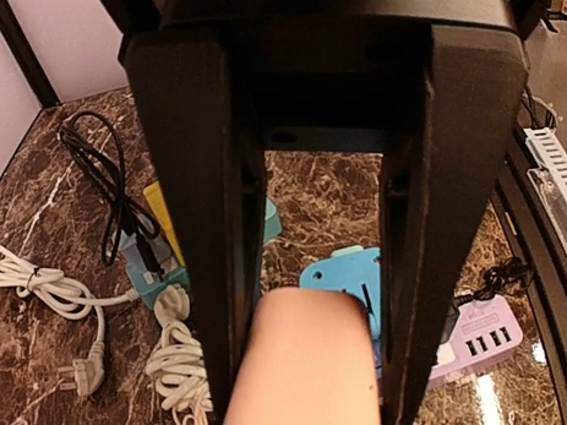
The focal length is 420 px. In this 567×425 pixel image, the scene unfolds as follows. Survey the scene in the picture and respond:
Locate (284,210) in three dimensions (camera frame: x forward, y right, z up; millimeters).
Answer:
(448, 1, 3)

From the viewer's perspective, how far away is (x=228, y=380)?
0.08 meters

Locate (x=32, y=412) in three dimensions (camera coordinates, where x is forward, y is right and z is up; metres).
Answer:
(0.329, -0.245, -0.197)

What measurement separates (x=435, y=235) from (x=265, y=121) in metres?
0.06

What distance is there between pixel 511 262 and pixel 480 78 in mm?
333

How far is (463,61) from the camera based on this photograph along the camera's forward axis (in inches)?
2.56

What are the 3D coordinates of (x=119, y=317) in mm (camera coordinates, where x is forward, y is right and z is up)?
(392, -164, -106)

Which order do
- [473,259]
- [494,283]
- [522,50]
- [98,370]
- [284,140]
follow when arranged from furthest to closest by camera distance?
[473,259]
[98,370]
[494,283]
[284,140]
[522,50]

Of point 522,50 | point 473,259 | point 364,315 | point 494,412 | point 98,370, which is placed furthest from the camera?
point 473,259

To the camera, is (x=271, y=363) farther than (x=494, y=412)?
No

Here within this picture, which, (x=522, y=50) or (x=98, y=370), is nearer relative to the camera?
(x=522, y=50)

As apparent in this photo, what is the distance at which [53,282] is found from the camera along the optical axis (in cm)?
39.9

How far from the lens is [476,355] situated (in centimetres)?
28.3

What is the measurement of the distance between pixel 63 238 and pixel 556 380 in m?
0.55

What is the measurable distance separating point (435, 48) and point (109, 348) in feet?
1.29

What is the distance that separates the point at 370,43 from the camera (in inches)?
2.93

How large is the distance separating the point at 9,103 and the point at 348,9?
82.4 centimetres

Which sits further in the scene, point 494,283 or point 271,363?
point 494,283

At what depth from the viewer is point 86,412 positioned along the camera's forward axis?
0.33 meters

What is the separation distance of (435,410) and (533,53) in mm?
586

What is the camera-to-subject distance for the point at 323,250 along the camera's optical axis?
0.41m

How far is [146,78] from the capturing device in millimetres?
70

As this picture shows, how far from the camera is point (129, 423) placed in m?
0.32
